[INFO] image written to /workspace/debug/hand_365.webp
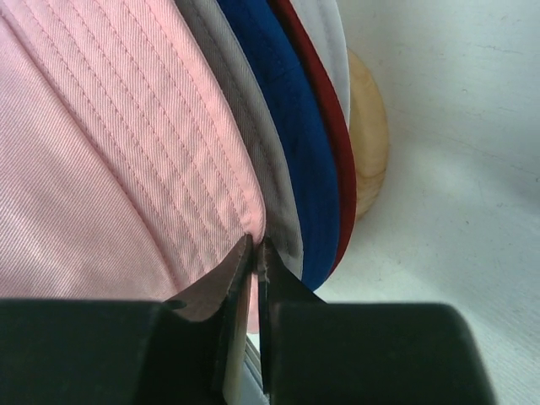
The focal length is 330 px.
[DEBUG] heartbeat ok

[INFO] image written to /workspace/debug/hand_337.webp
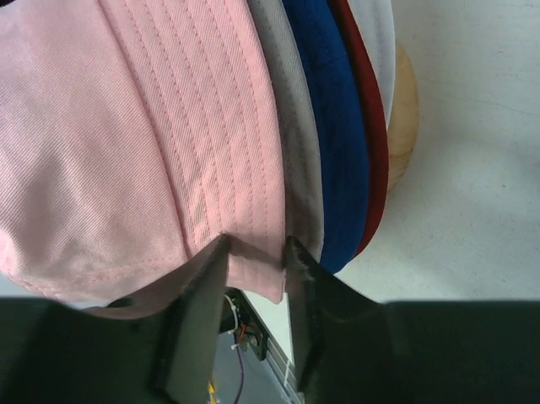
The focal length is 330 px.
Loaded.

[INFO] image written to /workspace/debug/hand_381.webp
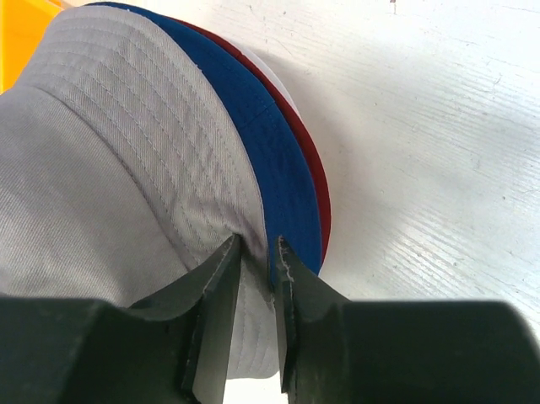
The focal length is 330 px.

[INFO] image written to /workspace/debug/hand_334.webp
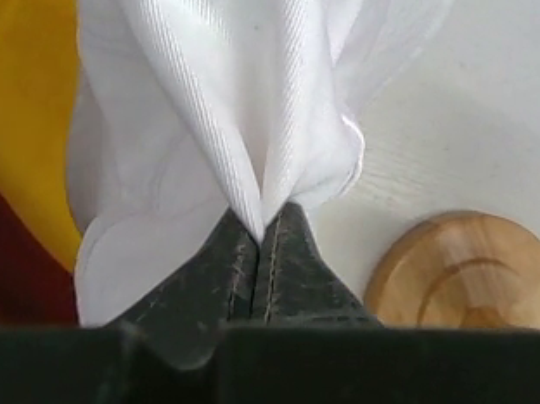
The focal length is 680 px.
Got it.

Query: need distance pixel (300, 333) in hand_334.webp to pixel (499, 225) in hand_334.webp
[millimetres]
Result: 464
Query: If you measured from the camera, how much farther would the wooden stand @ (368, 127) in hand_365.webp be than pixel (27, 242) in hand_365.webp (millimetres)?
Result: 52
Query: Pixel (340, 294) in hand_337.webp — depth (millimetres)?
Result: 82
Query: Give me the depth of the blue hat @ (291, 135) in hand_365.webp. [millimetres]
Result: 133
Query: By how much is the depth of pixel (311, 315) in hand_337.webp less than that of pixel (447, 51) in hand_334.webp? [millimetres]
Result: 408
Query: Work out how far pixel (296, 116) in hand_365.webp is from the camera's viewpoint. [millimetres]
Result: 130
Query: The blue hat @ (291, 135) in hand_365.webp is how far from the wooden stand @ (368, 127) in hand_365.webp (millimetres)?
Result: 90
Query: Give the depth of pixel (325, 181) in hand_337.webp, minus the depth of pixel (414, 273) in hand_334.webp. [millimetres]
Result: -315
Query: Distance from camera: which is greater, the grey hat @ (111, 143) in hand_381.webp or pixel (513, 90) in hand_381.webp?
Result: pixel (513, 90) in hand_381.webp
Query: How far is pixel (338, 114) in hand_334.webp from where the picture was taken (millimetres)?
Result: 144
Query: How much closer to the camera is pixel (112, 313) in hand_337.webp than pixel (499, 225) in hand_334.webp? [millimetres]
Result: 410
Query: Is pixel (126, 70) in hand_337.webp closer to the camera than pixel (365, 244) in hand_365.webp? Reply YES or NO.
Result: YES
